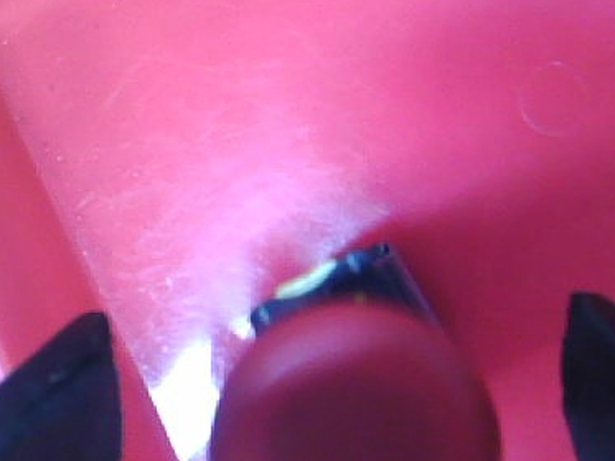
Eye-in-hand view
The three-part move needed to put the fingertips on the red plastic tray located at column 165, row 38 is 1.7 inches to the left, 1.1 inches up and 3.5 inches forward.
